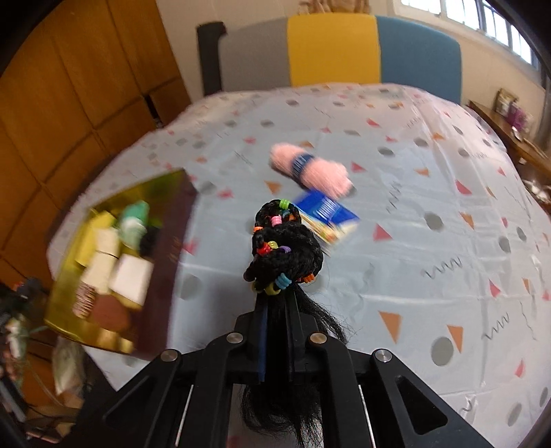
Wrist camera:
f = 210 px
range to the counter near (x=430, y=193) = 10 inches.
range to the spot at (x=405, y=123) = 14 inches.
range to the spot at (x=147, y=306) = 7 inches.
range to the spot at (x=444, y=222) = 9 inches.
